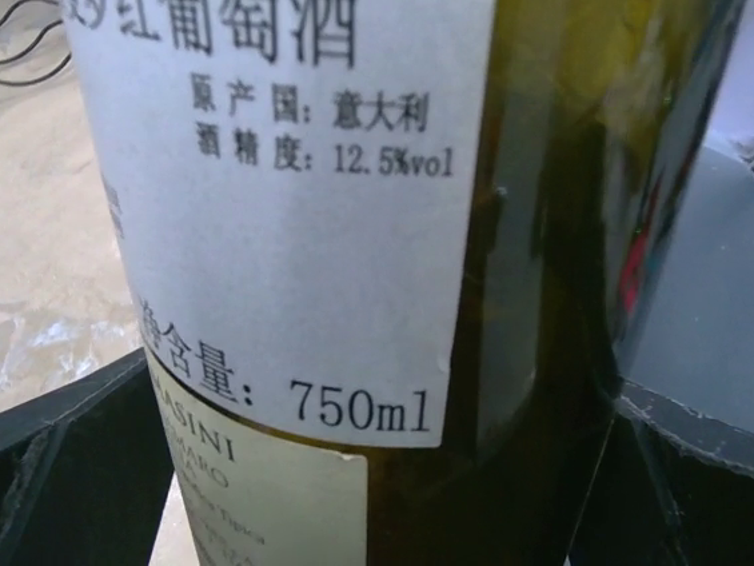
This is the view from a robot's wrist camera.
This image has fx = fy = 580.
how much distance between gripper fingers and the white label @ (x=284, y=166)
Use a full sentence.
The distance separating the white label @ (x=284, y=166) from the fingertips is 4.0 in.
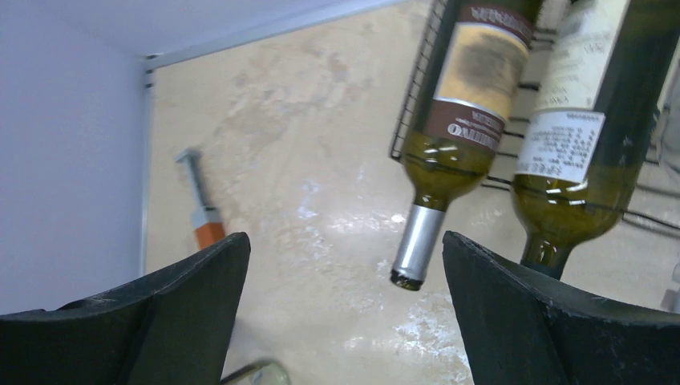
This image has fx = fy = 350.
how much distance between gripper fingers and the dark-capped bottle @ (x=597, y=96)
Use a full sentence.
The distance separating the dark-capped bottle @ (x=597, y=96) from the fingertips is 7.7 in.
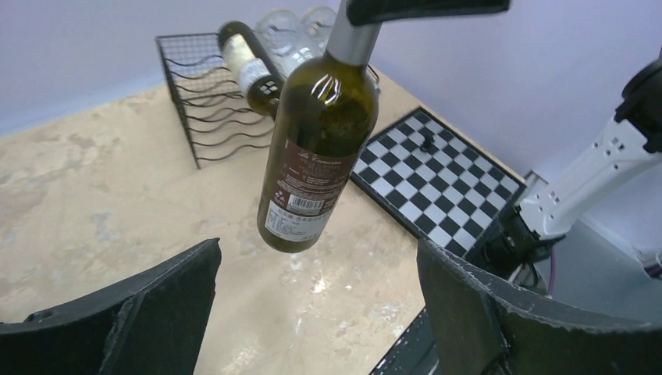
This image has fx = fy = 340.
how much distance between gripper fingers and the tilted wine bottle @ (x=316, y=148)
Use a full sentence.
The distance separating the tilted wine bottle @ (x=316, y=148) from the fingertips is 4.1 in.
